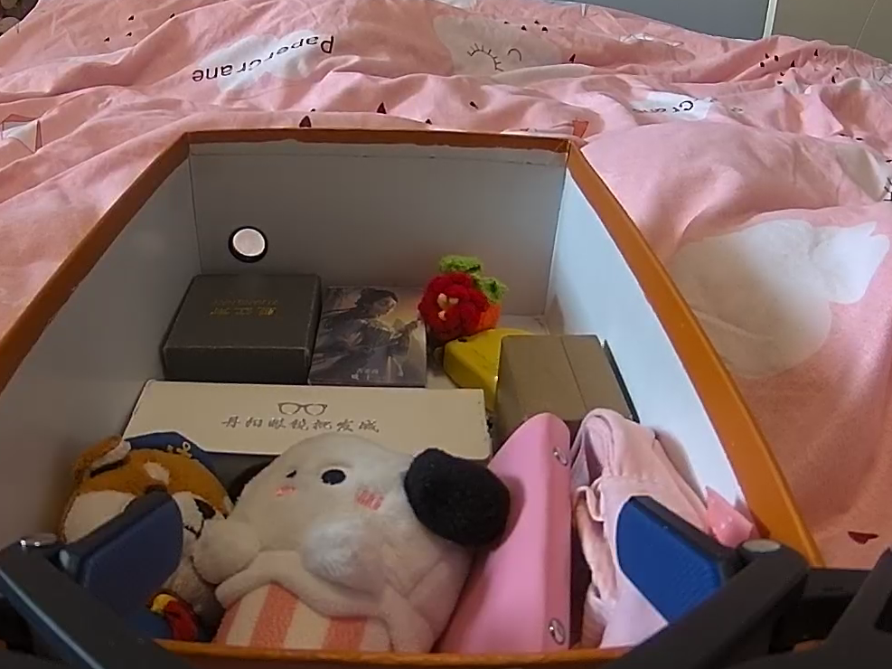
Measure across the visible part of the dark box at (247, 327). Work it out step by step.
Actual span ≈ 7.7 cm
Edges: (170, 326), (317, 329)
Span in pixels = √((317 - 170)² + (329 - 326)²) = 147 px
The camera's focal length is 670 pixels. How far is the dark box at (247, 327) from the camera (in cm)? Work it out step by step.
Distance from the camera = focal length · actual span / span in pixels = 670 · 7.7 / 147 = 35.1 cm
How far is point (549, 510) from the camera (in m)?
0.19
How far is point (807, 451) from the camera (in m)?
0.25
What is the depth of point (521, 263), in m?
0.38
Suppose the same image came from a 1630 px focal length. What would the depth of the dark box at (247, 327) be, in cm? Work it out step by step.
Distance from the camera = focal length · actual span / span in pixels = 1630 · 7.7 / 147 = 85.4 cm
